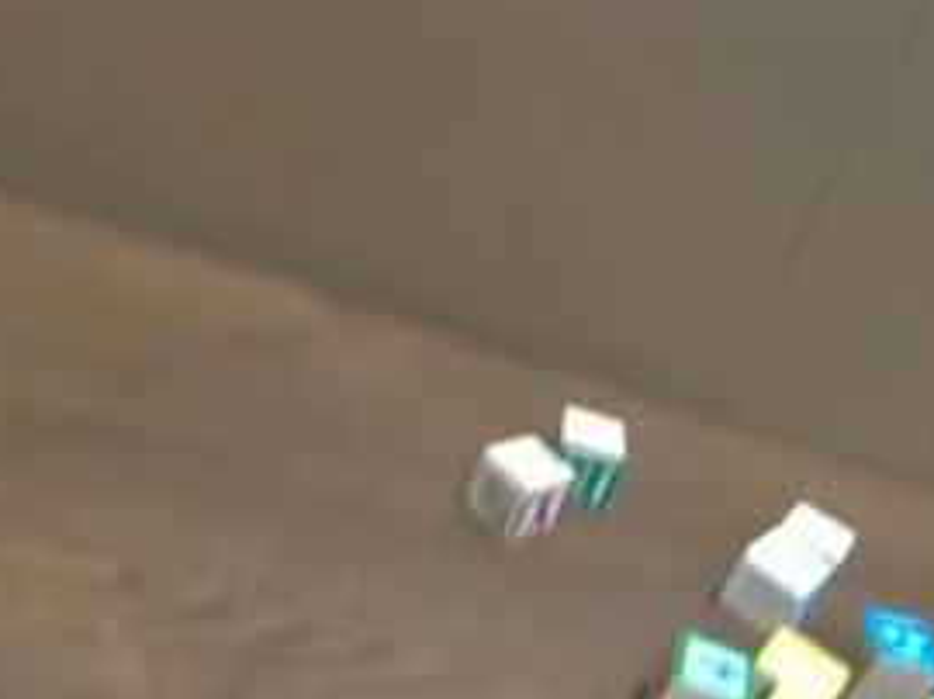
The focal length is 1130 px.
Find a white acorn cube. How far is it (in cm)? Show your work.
Location: (527, 479)
Endpoints: (485, 452), (556, 523)
Size in the image = √((556 − 485)² + (523 − 452)²) = 100 px
Physical size ≈ 4.3 cm
Distance from the camera = focal length × physical size / size in the image = 1130 × 4.3 / 100 = 48.6 cm
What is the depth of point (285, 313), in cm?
58.4
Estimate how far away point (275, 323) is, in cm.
57.0
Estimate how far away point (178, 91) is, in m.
0.570
